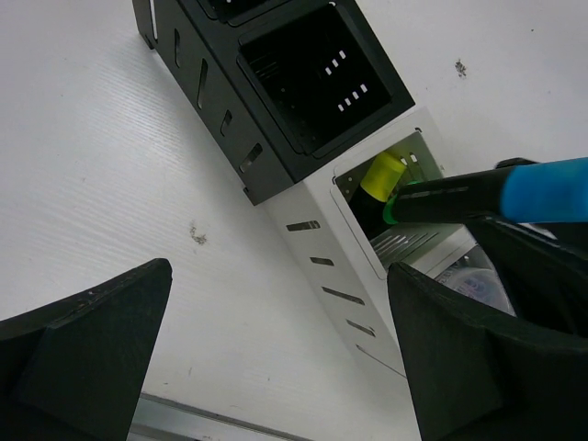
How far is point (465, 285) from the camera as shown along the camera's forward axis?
23.8 cm

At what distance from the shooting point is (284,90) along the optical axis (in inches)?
12.89

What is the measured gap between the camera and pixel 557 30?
1.530ft

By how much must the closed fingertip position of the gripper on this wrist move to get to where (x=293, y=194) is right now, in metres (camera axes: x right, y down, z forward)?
(0.008, -0.039, 0.097)

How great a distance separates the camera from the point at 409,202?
19.6 centimetres

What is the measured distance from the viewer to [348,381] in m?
0.355

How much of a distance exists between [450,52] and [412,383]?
41.7cm

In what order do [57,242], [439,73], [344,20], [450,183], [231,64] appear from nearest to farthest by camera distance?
[450,183], [231,64], [344,20], [57,242], [439,73]

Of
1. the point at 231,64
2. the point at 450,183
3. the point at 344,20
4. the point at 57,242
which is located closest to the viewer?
the point at 450,183

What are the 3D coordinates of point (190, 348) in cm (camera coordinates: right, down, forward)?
(-8.8, 10.8, 31.5)

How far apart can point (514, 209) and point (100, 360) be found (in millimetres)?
155

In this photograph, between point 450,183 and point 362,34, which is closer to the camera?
point 450,183

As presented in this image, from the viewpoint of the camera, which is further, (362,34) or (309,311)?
(309,311)

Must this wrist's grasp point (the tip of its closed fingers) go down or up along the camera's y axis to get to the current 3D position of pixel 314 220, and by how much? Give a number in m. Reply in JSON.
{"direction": "up", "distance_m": 0.020}

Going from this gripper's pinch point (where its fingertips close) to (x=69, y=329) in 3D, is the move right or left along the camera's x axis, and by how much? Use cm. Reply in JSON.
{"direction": "left", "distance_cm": 4.6}

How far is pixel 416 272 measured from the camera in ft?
0.412

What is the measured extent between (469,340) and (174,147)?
0.973 ft

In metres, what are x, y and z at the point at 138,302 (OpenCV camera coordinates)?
(-0.051, 0.026, 0.119)

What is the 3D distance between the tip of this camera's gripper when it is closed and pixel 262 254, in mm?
189

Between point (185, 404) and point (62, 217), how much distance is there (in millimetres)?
190

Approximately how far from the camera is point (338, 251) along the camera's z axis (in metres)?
0.231

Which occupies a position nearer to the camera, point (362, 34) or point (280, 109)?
point (362, 34)

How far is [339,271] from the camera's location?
0.251 m

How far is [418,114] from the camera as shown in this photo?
0.797 feet

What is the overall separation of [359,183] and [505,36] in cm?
32.9

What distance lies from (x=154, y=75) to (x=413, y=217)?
261 mm

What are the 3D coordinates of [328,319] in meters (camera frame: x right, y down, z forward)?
(0.037, 0.091, 0.352)
